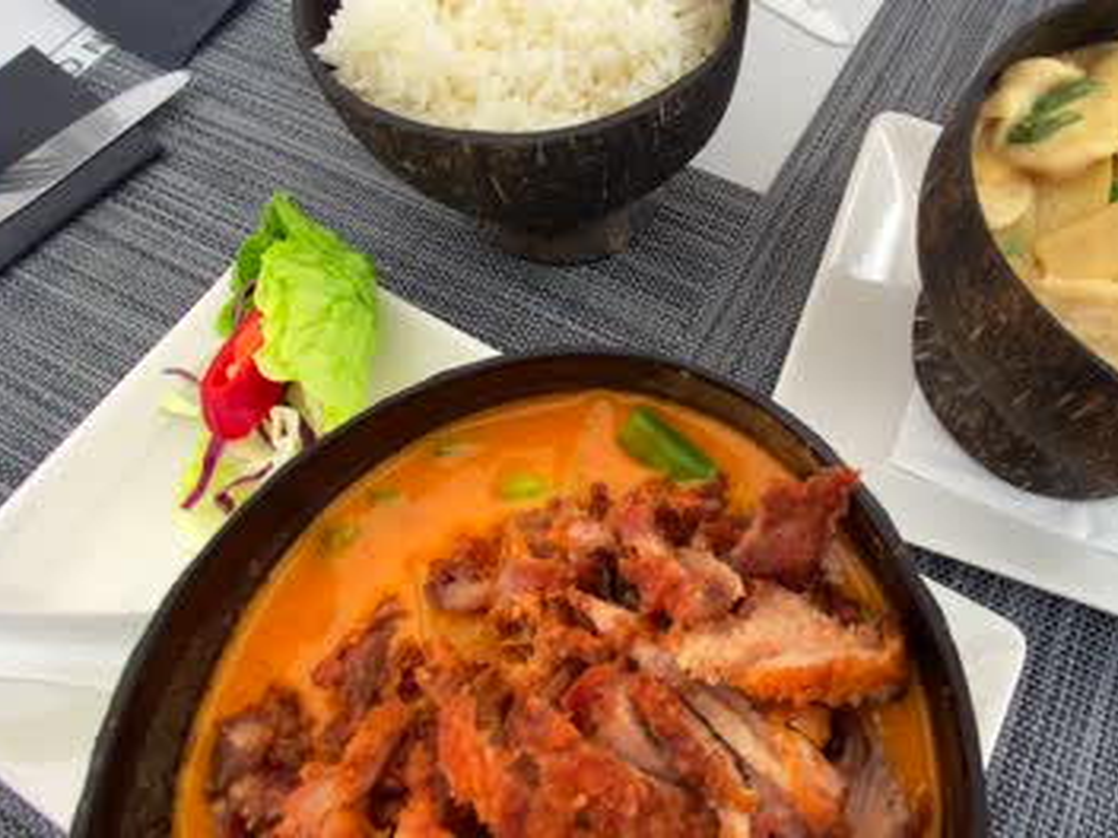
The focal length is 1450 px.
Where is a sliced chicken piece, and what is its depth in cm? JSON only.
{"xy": [795, 652], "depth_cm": 33.6}
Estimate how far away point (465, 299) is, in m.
0.515
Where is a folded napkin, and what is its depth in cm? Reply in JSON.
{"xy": [1084, 518], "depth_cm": 44.5}
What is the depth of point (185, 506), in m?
0.431
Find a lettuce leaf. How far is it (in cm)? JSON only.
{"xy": [309, 309], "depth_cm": 43.6}
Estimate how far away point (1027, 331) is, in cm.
38.1
